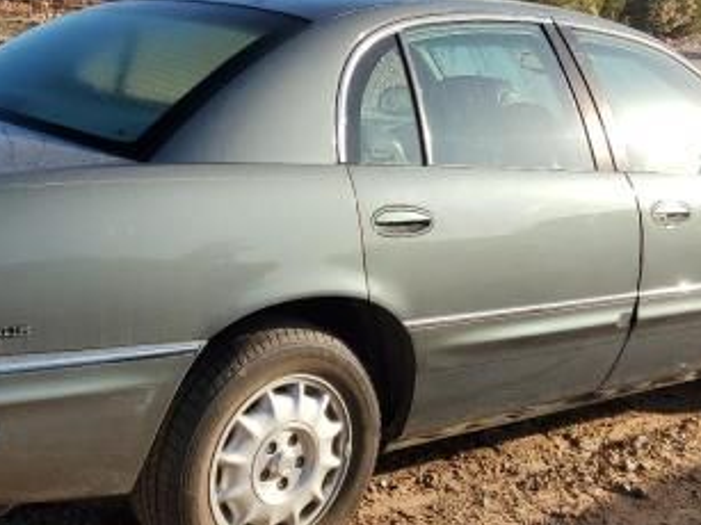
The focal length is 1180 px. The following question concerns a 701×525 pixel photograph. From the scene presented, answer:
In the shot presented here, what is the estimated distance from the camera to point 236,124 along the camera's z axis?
9.74 feet

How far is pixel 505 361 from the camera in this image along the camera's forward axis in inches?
138

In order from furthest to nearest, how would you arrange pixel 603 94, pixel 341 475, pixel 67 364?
1. pixel 603 94
2. pixel 341 475
3. pixel 67 364

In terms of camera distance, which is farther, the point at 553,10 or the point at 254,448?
the point at 553,10

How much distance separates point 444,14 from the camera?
11.7 feet

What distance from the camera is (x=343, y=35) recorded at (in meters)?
3.26

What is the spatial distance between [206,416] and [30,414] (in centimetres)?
44

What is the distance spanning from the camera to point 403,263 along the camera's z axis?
10.4ft

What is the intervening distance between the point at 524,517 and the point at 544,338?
21.6 inches

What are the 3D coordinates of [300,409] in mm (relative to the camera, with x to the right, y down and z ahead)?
(-130, 379, 3042)

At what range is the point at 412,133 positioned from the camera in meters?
3.34

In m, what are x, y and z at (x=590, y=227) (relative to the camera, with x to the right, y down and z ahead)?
(0.73, -0.11, 3.64)

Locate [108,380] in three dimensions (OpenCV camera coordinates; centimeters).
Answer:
(-55, 27, 265)

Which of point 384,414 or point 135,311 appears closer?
point 135,311

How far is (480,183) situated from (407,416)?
0.69 m

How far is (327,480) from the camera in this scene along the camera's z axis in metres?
3.17

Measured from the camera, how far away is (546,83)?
12.4ft

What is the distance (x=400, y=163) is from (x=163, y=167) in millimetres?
753

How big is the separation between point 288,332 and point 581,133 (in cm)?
133

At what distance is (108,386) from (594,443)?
7.04 feet

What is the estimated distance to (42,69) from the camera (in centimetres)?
348

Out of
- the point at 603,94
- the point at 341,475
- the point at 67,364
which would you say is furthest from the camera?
the point at 603,94

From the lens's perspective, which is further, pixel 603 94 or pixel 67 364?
pixel 603 94
